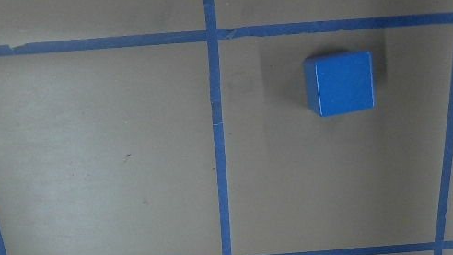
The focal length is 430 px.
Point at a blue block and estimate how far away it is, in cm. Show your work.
Position in the image: (339, 79)
Opposite edges: (336, 54), (343, 112)
Apparent size = √((343 - 336)² + (112 - 54)²) = 58 px
Real size ≈ 5.0 cm
Depth = focal length · real size / apparent size = 430 · 5.0 / 58 = 37.1 cm
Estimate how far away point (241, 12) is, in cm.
39.4
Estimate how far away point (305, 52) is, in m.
0.407
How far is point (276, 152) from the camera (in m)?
0.437
